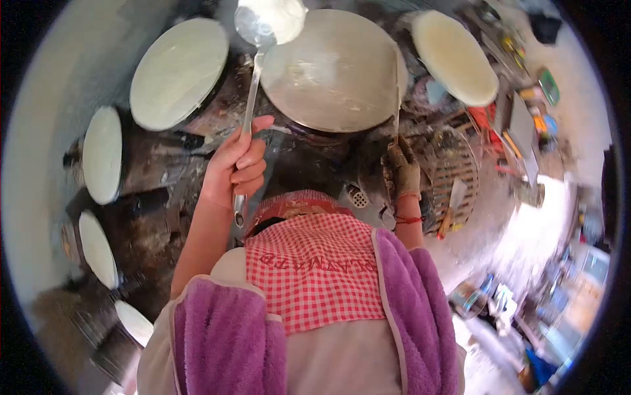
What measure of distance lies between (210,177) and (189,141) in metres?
0.786

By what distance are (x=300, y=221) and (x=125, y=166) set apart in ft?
2.361

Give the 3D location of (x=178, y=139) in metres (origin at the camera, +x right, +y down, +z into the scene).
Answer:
(-0.613, -0.261, 0.776)

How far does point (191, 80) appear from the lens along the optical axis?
1.332ft

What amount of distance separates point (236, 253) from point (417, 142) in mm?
566

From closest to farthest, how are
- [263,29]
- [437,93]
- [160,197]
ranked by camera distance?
[263,29] < [437,93] < [160,197]

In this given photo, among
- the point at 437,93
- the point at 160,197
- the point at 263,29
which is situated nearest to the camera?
the point at 263,29

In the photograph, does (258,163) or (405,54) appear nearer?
(258,163)

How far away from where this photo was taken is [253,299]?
0.151m

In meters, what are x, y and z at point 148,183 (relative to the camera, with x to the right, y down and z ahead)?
(-0.704, -0.056, 0.675)

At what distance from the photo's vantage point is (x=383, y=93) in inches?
16.84

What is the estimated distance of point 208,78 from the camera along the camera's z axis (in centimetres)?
41.7

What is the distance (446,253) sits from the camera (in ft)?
4.741

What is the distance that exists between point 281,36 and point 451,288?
2.393 metres

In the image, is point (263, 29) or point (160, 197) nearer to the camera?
point (263, 29)

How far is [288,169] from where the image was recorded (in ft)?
4.079

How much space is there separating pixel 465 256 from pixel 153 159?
2.461m

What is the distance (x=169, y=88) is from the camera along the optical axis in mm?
394

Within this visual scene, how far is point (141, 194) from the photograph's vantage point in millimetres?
733

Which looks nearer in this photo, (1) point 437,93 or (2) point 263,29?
(2) point 263,29

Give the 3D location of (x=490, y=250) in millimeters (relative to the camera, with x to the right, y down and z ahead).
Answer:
(2068, 618, 1536)

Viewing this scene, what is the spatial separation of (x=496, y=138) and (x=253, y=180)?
1555 mm

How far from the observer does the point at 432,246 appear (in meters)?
1.426
